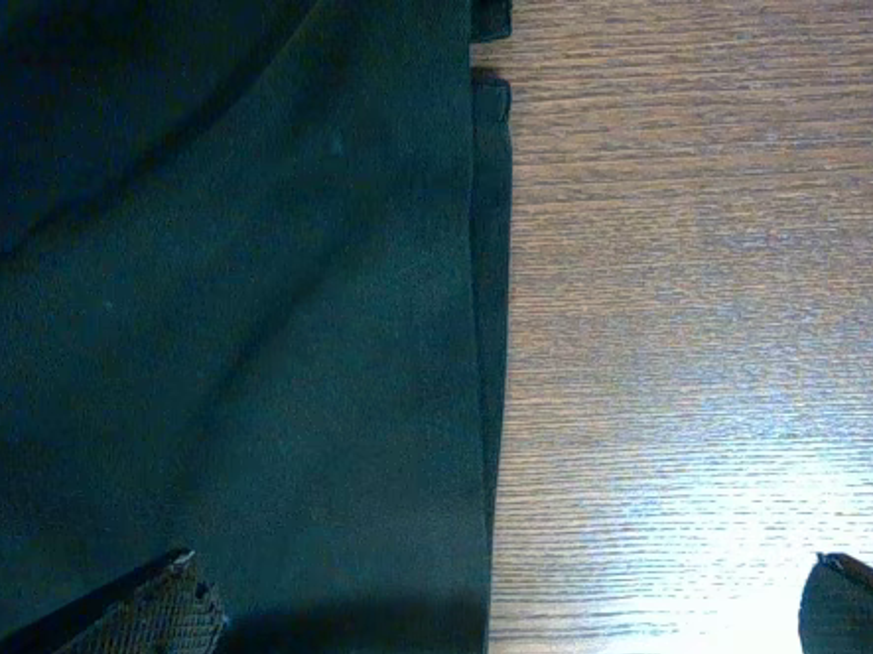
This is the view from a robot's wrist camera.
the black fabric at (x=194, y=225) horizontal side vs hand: left
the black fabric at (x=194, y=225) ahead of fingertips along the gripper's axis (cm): 14.2
